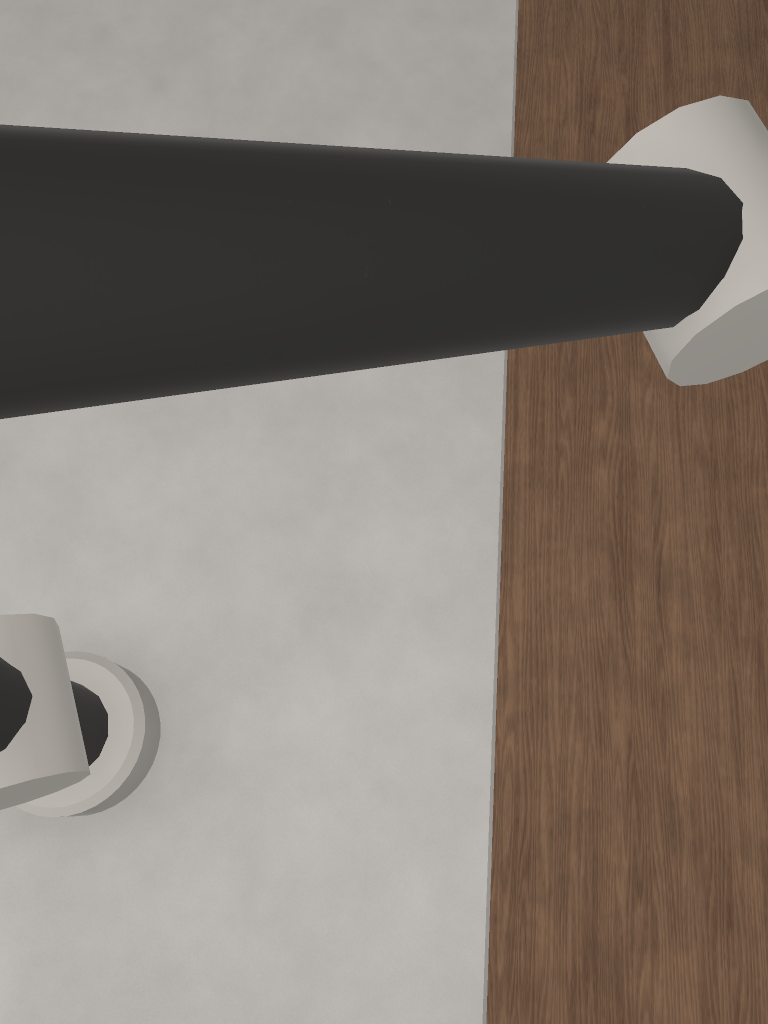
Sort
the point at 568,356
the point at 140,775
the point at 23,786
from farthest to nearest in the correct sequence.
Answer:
the point at 568,356
the point at 140,775
the point at 23,786

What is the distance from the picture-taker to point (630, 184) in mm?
192

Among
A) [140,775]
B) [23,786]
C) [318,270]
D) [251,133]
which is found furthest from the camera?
[251,133]

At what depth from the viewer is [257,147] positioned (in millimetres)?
140

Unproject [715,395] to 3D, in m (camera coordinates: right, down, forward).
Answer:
(0.567, -0.199, 1.395)

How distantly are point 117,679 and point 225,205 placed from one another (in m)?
0.297

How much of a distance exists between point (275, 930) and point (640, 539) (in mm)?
1054

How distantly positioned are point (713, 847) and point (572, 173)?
119.7 cm

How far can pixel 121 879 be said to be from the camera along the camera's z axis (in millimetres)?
381

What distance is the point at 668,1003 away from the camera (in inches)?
42.98

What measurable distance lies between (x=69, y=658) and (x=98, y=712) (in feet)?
0.117

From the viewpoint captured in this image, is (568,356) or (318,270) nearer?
(318,270)

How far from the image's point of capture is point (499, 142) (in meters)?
0.526

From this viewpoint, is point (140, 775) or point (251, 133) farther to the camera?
point (251, 133)

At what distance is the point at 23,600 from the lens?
426mm

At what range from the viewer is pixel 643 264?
0.628ft

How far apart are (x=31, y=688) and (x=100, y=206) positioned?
0.226 meters

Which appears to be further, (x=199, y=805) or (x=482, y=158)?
(x=199, y=805)

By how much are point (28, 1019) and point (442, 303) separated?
0.376 meters

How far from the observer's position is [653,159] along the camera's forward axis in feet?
0.750

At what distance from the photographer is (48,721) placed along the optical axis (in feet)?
0.962

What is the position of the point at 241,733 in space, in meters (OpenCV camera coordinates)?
(-0.070, 0.109, 0.403)

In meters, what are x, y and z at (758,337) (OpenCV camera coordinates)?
(0.110, -0.051, 0.239)
